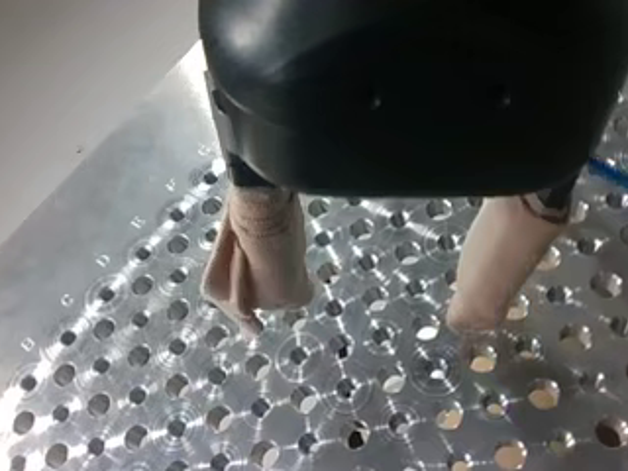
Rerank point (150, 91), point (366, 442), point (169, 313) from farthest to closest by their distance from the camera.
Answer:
point (150, 91) → point (169, 313) → point (366, 442)

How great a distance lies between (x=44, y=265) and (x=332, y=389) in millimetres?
133

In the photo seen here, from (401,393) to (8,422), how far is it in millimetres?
138

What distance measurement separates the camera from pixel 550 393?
0.168 metres

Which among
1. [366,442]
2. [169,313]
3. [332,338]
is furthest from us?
[169,313]

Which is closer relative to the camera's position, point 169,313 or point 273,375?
point 273,375

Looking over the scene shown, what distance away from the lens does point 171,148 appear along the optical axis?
0.262 metres

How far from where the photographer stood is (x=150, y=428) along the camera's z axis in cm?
19.8

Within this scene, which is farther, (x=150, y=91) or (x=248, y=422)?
(x=150, y=91)

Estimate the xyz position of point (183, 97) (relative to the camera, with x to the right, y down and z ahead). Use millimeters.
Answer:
(-59, -62, 276)

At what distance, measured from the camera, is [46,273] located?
0.801 ft

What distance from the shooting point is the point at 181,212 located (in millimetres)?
242

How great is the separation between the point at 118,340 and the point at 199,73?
130 millimetres

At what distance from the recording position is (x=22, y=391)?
0.218 m

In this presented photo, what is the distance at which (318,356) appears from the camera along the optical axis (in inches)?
7.64

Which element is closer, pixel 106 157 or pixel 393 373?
pixel 393 373

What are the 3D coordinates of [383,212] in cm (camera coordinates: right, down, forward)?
(2.5, -0.8, 21.6)

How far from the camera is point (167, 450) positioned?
192 mm

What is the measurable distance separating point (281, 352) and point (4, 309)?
0.385ft

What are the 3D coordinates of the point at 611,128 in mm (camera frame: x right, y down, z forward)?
(105, -38, 206)

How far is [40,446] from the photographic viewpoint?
0.205 meters

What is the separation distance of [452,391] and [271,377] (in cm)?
5.8

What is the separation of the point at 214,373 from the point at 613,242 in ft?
0.450
